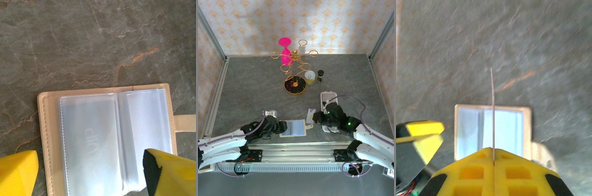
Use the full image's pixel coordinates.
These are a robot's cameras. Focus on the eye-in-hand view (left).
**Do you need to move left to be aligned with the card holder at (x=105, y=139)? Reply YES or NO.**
NO

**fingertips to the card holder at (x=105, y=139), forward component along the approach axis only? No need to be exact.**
About 4 cm, forward only.

